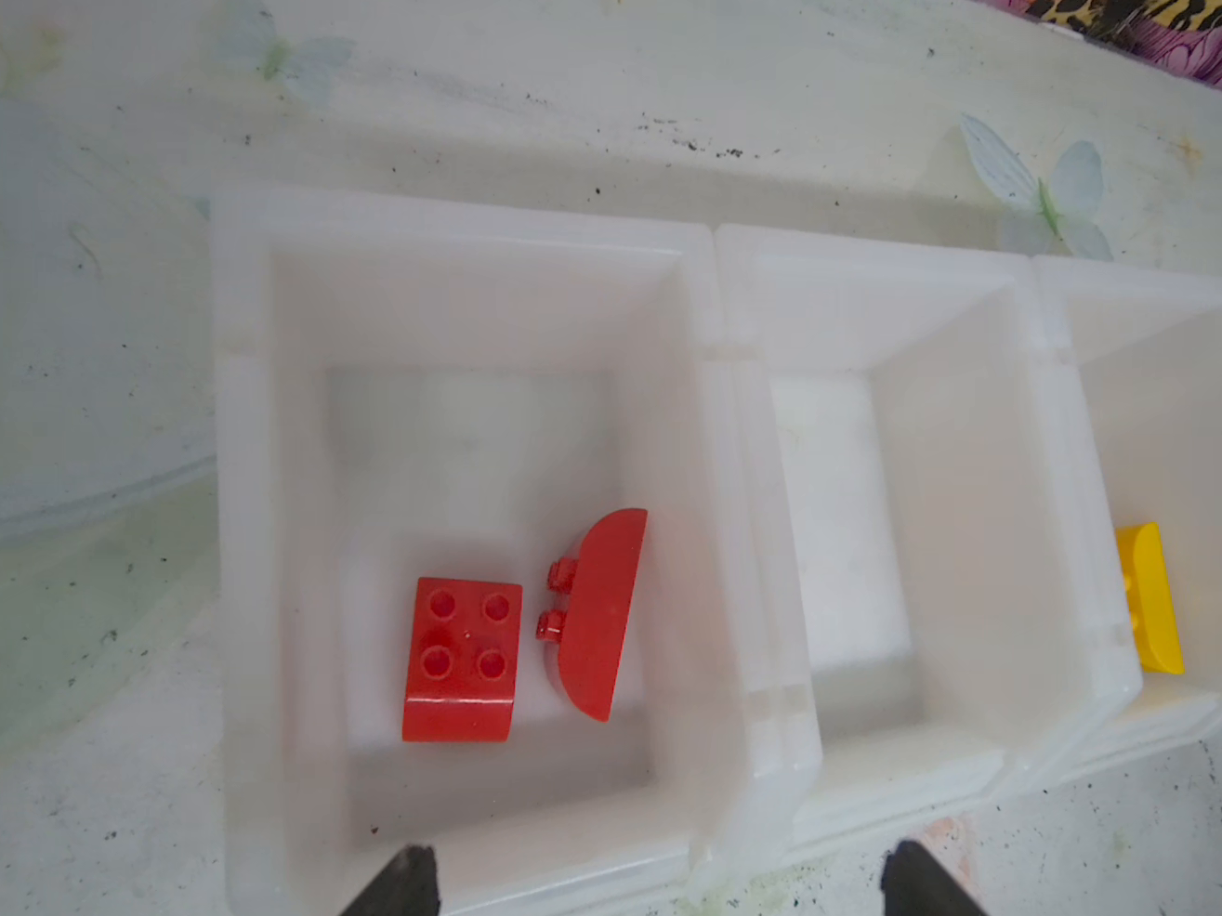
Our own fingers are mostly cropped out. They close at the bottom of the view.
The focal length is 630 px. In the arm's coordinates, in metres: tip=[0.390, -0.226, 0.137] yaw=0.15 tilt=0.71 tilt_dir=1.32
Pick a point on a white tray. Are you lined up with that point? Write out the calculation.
White tray: pixel (469, 221)
Going straight down, the gripper lands at: (551, 754)
Gap right in the image ≈ -0.034 m
Gap up in the image ≈ 0.130 m
Image right, in the arm's axes = (cos(yaw), sin(yaw)) = (cos(0.15), sin(0.15)) = (0.989, 0.149)
Image up, in the arm's axes = (-sin(yaw), cos(yaw)) = (-0.149, 0.989)
Move = gap right × image right + gap up × image up = -0.034 × (0.989, 0.149) + 0.130 × (-0.149, 0.989) = (-0.053, 0.124) m
Goal = tip + move = (0.390, -0.226) + (-0.053, 0.124) = (0.337, -0.102) m
Distance to move = √((-0.053)² + 0.124²) = 0.135 m
Lined up (within 0.02 m)? 0.135 ≥ 0.02, so no
